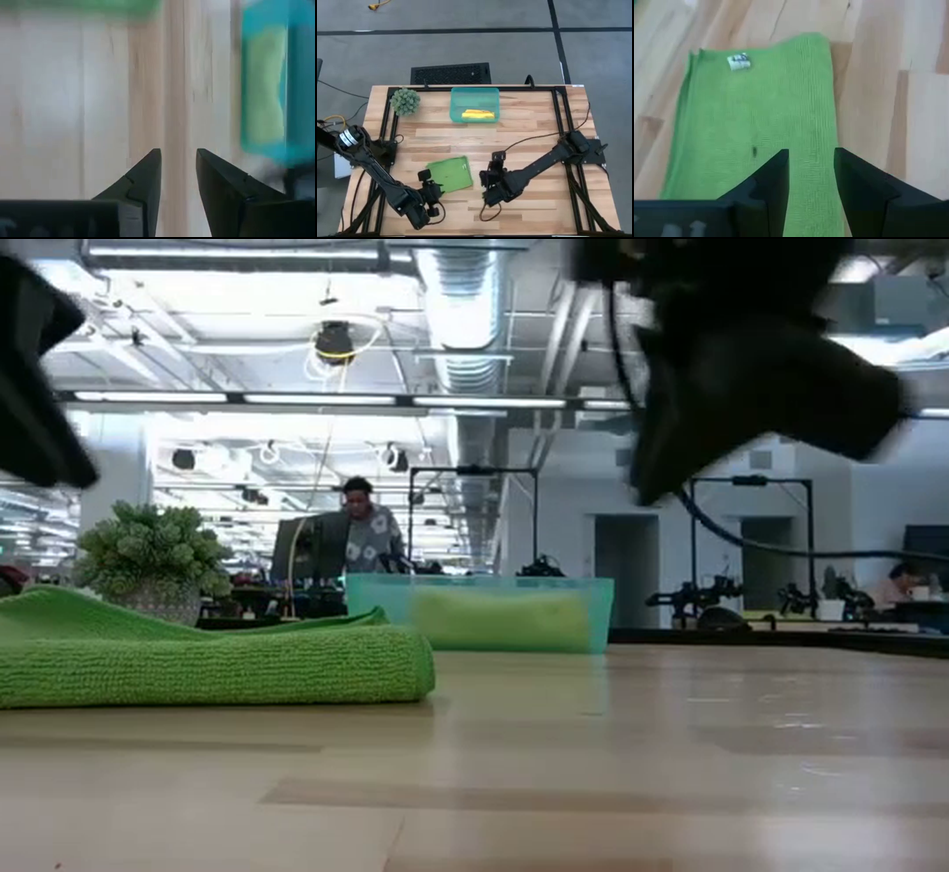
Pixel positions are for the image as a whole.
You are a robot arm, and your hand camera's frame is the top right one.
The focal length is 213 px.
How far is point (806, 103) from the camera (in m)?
0.18
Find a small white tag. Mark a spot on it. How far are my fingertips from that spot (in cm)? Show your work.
Where the fingertips would meet: at (810, 158), depth: about 11.0 cm
Small white tag: at (738, 62), depth: about 21.4 cm
Ahead = object depth - fingertip depth = 21.4 - 11.0 = 10.4 cm
Right of the fingertips: about -6.3 cm
Down from the fingertips: about -7.7 cm
Straight-line distance = sqrt(ahead^2 + right^2 + down^2) = sqrt(10.4^2 + (-6.3)^2 + (-7.7)^2) = 14.4 cm
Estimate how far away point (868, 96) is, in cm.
18.0
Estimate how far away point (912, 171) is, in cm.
15.1
